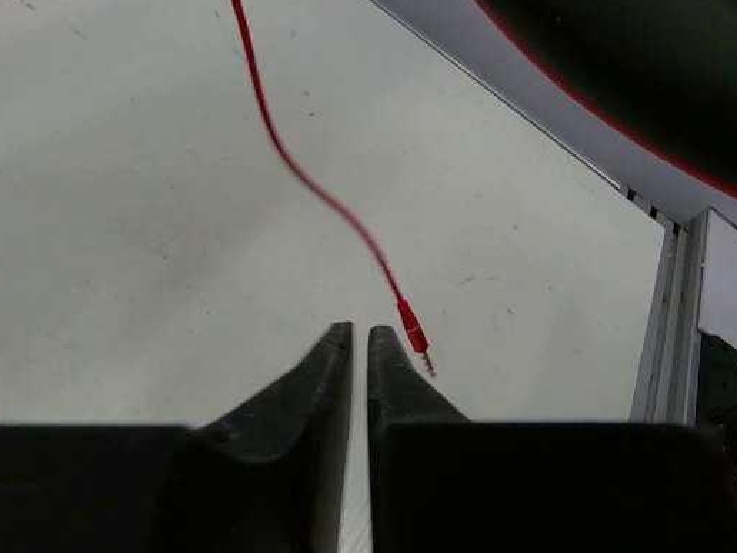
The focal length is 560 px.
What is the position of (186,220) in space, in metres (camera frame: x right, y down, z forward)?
(-0.100, -0.031, 0.310)

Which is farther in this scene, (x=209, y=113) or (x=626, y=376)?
(x=626, y=376)

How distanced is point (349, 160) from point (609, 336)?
22.8 cm

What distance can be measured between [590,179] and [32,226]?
0.452 m

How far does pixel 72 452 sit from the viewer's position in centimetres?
3.4

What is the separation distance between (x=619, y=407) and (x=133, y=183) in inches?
13.14

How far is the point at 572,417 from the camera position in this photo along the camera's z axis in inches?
13.68

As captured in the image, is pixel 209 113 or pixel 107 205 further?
pixel 209 113

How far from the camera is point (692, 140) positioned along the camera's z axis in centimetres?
10.9

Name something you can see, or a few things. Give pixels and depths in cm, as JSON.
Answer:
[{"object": "headband", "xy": [649, 55], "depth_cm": 10.7}]

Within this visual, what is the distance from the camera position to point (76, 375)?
24.3 cm

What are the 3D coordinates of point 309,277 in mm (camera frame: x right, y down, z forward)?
(-34, 1, 323)

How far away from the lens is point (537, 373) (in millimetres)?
357

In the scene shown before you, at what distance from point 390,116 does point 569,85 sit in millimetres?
332

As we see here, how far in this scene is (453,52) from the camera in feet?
1.896

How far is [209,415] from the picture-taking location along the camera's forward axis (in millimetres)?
257

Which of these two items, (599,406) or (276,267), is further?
(599,406)

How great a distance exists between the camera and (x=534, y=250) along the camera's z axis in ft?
1.395
